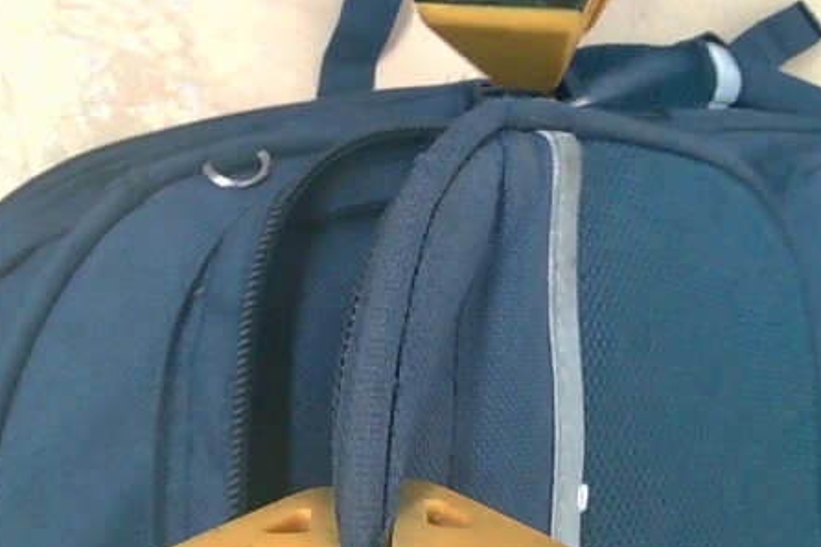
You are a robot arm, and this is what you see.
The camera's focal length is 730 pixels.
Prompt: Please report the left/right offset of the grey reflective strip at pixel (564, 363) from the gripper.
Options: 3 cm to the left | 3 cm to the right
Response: 3 cm to the right

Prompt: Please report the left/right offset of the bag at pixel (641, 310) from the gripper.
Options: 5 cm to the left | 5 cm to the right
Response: 5 cm to the right

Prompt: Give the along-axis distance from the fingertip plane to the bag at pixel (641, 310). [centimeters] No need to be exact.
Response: 5 cm.

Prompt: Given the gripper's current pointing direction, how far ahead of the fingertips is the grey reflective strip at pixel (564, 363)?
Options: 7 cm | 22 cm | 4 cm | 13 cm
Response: 4 cm

